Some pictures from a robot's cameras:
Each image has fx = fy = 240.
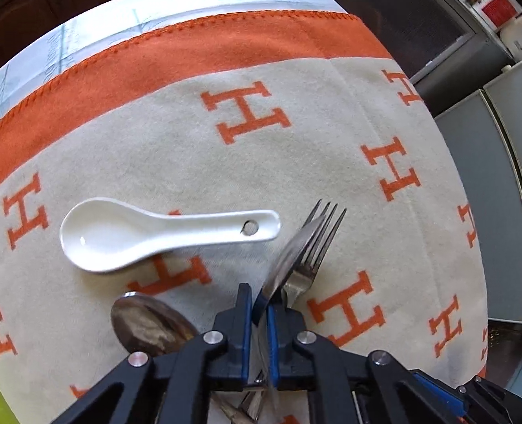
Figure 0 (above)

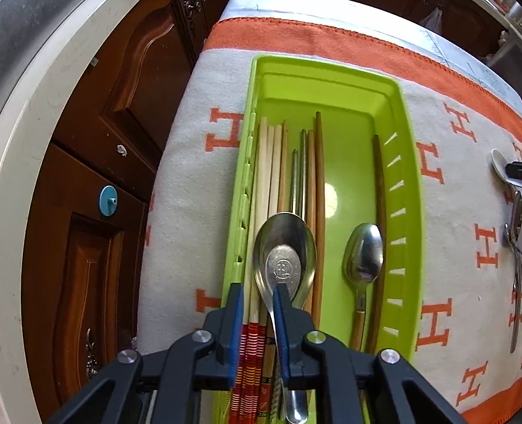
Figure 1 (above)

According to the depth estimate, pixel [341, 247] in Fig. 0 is 143 mm from the camera.
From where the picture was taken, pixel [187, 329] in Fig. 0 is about 97 mm away.
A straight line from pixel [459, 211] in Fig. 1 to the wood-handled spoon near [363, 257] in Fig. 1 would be 129 mm long.
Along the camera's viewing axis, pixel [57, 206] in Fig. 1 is 162 mm out.
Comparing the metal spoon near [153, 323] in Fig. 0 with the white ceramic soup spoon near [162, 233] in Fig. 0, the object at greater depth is the white ceramic soup spoon.
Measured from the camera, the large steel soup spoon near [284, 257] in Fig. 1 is 142 mm away.
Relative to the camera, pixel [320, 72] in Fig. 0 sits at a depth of 168 mm.
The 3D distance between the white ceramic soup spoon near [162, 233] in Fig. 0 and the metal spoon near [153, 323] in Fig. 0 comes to 46 mm.
